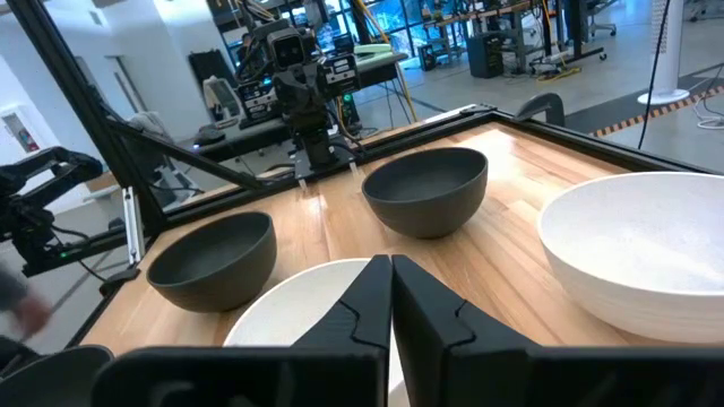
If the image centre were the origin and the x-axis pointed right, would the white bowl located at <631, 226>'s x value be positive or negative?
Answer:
positive
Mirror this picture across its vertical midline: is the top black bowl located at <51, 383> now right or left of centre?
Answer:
right
